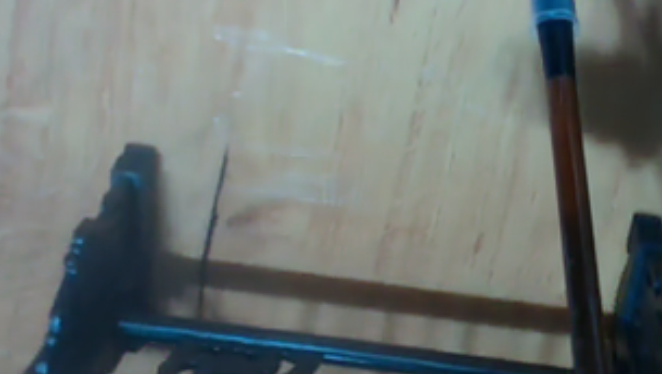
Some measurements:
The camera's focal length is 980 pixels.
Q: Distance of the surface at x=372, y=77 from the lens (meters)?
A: The depth is 0.444 m.
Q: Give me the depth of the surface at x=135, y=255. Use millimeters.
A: 470 mm from the camera.
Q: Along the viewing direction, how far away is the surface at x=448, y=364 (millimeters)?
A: Roughly 415 mm from the viewpoint.
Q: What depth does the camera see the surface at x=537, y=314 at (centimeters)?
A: Looks like 48.3 cm.
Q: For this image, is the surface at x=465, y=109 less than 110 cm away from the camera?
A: Yes
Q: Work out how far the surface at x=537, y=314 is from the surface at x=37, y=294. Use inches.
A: That's roughly 10.0 in.
